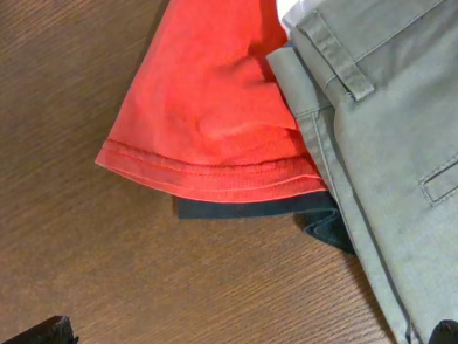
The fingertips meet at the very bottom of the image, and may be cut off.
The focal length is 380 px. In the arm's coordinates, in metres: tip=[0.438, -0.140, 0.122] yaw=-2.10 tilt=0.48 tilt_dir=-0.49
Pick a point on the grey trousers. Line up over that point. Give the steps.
Grey trousers: pixel (456, 89)
Spot straight below the gripper: (256, 269)
Gap right in the image ~ 0.098 m
Gap up in the image ~ 0.093 m
Image right, in the arm's axes = (cos(yaw), sin(yaw)) = (cos(-2.10), sin(-2.10)) = (-0.505, -0.863)
Image up, in the arm's axes = (-sin(yaw), cos(yaw)) = (0.863, -0.505)
Move = gap right * image right + gap up * image up = 0.098 * (-0.505, -0.863) + 0.093 * (0.863, -0.505) = (0.031, -0.132) m
Target = tip + move = (0.438, -0.140) + (0.031, -0.132) = (0.469, -0.272) m
Length of the move = sqrt(0.031**2 + (-0.132)**2) = 0.136 m
Lined up before the move (within 0.02 m)? 0.136 >= 0.02, so no
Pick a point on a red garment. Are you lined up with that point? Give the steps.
Red garment: pixel (203, 142)
Spot straight below the gripper: (256, 269)
Gap right in the image ~ -0.031 m
Gap up in the image ~ 0.072 m
Image right, in the arm's axes = (cos(yaw), sin(yaw)) = (cos(-2.10), sin(-2.10)) = (-0.505, -0.863)
Image up, in the arm's axes = (-sin(yaw), cos(yaw)) = (0.863, -0.505)
Move = gap right * image right + gap up * image up = -0.031 * (-0.505, -0.863) + 0.072 * (0.863, -0.505) = (0.078, -0.010) m
Target = tip + move = (0.438, -0.140) + (0.078, -0.010) = (0.516, -0.150) m
Length of the move = sqrt(0.078**2 + (-0.010)**2) = 0.079 m
Lined up (within 0.02 m)? 0.079 >= 0.02, so no
